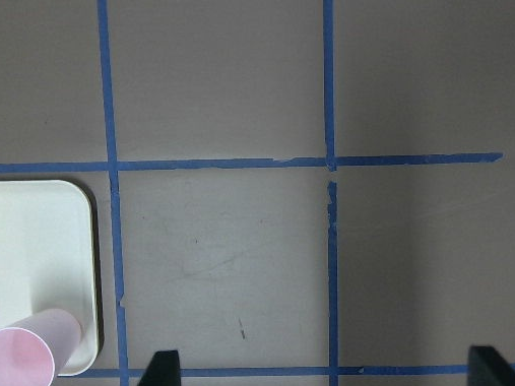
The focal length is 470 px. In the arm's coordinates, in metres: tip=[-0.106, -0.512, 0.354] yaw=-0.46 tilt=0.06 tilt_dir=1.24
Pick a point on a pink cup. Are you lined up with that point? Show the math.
Pink cup: pixel (21, 357)
Going straight down, the gripper lands at: (301, 221)
Gap right in the image ~ -0.286 m
Gap up in the image ~ -0.124 m
Image right, in the arm's axes = (cos(yaw), sin(yaw)) = (cos(-0.46), sin(-0.46)) = (0.896, -0.444)
Image up, in the arm's axes = (-sin(yaw), cos(yaw)) = (0.444, 0.896)
Move = gap right * image right + gap up * image up = -0.286 * (0.896, -0.444) + (-0.124) * (0.444, 0.896) = (-0.311, 0.016) m
Goal = tip + move = (-0.106, -0.512) + (-0.311, 0.016) = (-0.417, -0.496) m
Distance to move = sqrt((-0.311)**2 + 0.016**2) = 0.311 m
Lined up (within 0.02 m)? 0.311 >= 0.02, so no
